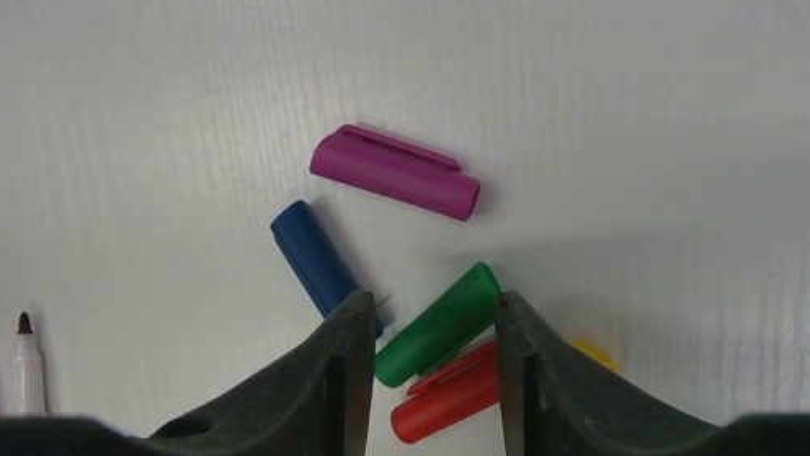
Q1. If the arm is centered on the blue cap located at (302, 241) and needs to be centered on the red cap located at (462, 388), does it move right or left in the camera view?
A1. Right.

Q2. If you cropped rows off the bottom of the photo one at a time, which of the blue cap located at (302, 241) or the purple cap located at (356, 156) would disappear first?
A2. The blue cap.

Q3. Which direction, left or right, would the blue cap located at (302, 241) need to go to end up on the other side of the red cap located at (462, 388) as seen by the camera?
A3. Right.

